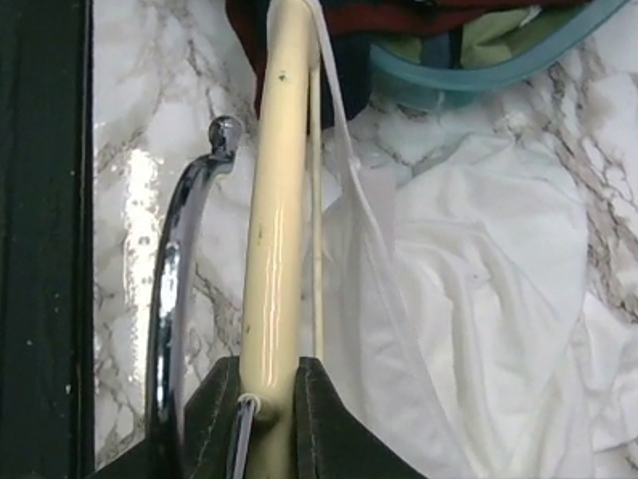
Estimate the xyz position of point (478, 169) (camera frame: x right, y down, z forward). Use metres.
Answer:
(0.093, -0.041, 0.379)

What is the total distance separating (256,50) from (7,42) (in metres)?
0.196

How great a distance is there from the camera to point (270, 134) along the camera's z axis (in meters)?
0.153

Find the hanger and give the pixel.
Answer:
[278,224]

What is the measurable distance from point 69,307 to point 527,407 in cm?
26.3

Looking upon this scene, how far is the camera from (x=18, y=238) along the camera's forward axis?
38.2cm

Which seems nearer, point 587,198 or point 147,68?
point 587,198

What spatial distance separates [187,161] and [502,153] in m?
0.193

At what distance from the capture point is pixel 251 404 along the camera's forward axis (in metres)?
0.119

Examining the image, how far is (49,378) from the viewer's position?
1.150ft

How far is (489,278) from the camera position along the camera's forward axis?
1.145ft

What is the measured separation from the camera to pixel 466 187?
14.92 inches

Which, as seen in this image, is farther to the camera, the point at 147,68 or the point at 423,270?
the point at 147,68

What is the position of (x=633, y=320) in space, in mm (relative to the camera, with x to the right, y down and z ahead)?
(184, 48, 370)

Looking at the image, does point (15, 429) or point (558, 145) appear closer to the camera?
point (15, 429)

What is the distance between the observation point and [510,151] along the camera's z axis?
382 mm

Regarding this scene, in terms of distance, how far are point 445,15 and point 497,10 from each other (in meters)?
0.036

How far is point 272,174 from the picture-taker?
0.147m
